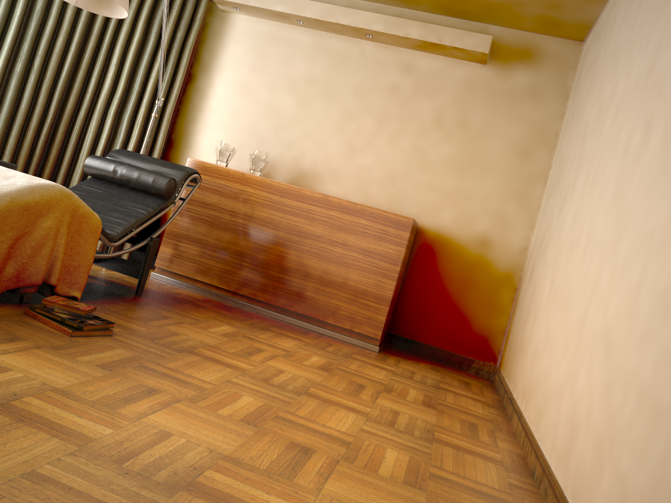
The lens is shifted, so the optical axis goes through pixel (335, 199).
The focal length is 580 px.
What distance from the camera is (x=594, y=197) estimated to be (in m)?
2.38

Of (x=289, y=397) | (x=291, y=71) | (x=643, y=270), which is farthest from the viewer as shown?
(x=291, y=71)

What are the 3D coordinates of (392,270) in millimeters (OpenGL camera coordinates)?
(373, -465, -3767)

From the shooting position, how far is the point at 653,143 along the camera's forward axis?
174 cm

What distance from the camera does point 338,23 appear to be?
14.1 ft

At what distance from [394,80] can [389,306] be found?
5.66ft

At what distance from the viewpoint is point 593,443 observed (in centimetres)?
153

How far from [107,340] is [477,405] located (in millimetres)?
1877

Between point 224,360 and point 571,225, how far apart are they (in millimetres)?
1690

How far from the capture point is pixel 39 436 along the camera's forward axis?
130 centimetres

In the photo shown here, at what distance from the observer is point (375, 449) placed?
1.87 meters

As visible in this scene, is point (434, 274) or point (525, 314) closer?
point (525, 314)

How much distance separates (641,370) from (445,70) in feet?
10.8

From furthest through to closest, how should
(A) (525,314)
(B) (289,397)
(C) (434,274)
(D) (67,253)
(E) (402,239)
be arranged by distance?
1. (C) (434,274)
2. (E) (402,239)
3. (A) (525,314)
4. (D) (67,253)
5. (B) (289,397)

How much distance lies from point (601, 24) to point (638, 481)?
304cm

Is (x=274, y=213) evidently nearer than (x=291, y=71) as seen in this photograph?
Yes

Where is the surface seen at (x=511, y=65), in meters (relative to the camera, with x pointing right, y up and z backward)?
(1.29, 0.98, -4.23)

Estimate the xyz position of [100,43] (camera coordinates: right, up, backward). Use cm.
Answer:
(-172, 114, -424)

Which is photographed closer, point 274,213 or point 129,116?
point 274,213

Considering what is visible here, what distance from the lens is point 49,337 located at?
2039 mm

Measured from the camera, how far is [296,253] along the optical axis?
391cm

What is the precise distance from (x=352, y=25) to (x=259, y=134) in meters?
1.10

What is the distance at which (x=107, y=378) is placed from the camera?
1801mm
